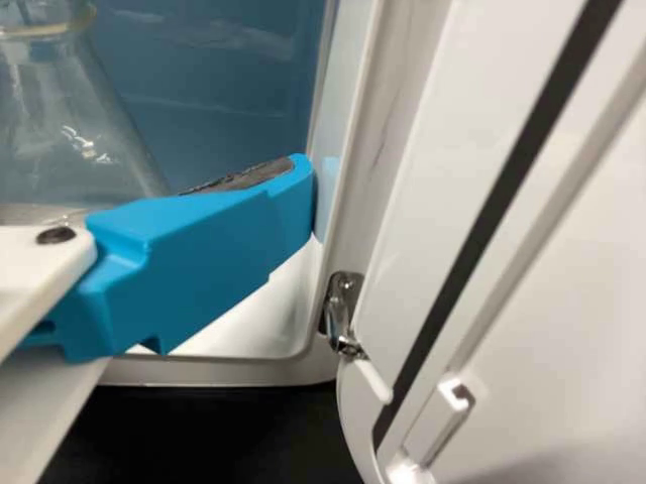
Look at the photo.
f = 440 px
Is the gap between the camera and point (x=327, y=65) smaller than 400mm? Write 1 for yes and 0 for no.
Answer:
1
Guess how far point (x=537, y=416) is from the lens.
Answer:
94mm.
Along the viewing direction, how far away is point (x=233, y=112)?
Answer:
319mm.
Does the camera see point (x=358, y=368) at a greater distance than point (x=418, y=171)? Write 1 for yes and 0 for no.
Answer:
1
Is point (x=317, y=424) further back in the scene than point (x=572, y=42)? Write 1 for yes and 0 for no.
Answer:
1
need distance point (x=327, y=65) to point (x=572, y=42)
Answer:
110mm.
